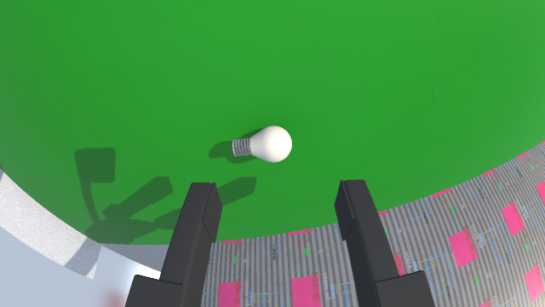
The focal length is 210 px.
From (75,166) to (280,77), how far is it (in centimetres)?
24.3

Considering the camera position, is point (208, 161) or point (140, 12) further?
point (208, 161)

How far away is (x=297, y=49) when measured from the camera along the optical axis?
104 mm

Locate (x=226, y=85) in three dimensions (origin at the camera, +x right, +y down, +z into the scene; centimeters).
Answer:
(-2.7, -4.0, 11.9)

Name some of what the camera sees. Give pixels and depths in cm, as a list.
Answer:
- bulb (265, 144): 12.9 cm

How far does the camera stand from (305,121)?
141 millimetres

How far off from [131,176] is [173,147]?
0.075 meters

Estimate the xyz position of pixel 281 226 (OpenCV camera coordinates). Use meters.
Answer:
(0.012, 0.094, 0.264)

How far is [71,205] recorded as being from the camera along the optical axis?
24.2 cm

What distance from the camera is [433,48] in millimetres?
97

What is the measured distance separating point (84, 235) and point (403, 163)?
2.163ft

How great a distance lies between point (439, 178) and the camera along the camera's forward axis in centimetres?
20.6

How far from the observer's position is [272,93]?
4.91 inches

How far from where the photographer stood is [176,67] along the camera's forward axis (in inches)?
4.25

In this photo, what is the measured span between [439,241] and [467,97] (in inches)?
20.18

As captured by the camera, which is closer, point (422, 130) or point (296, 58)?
point (296, 58)

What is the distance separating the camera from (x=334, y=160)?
172 millimetres

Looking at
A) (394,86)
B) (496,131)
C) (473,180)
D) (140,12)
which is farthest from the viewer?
(473,180)
